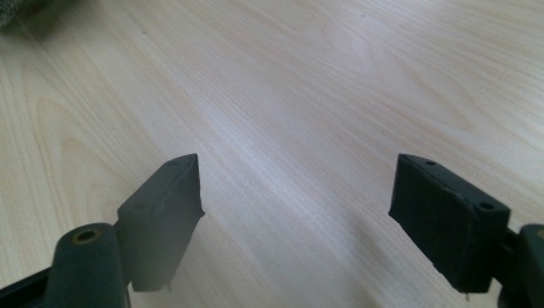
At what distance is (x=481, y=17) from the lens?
0.199 meters

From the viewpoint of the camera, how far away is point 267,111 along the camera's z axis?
6.27 inches

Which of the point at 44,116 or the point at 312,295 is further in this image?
the point at 44,116

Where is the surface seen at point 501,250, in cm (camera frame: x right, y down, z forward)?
(5.3, 2.2, 6.4)

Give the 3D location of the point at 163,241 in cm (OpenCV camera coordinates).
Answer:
(-2.7, 2.2, 7.0)

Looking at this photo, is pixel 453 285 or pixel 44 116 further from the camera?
pixel 44 116

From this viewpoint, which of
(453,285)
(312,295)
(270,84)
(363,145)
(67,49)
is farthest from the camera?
(67,49)

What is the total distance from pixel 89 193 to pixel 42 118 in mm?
66

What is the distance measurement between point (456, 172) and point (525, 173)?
3.2cm

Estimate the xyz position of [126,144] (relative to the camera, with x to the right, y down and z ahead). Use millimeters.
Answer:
(-79, -5, 151)

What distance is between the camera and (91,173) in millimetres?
142

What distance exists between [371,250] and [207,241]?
0.070 metres

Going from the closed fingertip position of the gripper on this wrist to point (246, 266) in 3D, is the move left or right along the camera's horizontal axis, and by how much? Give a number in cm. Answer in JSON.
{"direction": "left", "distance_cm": 1.9}

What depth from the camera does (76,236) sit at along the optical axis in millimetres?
60

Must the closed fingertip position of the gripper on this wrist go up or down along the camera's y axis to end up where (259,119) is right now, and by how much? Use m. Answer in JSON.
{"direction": "up", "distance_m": 0.025}

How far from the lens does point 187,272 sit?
0.377ft

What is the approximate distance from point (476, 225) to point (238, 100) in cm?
13.0

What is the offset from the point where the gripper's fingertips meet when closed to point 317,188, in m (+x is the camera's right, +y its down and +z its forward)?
(0.013, 0.010, 0.020)

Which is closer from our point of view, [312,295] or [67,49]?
[312,295]

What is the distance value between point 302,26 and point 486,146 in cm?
13.8

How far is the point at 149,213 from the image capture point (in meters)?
0.064

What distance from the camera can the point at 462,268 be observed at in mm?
68

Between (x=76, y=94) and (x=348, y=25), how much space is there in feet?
0.615

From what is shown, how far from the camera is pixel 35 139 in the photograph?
0.508 feet

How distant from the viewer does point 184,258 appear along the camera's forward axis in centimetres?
11.8

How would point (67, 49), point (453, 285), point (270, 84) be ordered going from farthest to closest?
1. point (67, 49)
2. point (270, 84)
3. point (453, 285)

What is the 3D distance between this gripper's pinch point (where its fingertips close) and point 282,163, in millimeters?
29
